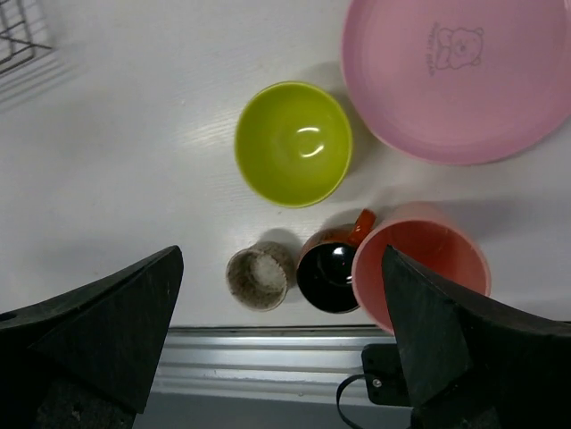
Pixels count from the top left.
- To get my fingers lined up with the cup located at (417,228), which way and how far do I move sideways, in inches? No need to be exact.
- 5 in right
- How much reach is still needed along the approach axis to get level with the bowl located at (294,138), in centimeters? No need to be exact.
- 20 cm
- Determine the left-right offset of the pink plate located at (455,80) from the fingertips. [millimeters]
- 147 mm right
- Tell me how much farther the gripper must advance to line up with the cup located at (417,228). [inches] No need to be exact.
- 5 in
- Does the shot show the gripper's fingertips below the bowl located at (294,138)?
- yes
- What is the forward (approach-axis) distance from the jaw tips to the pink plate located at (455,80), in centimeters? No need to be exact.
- 20 cm
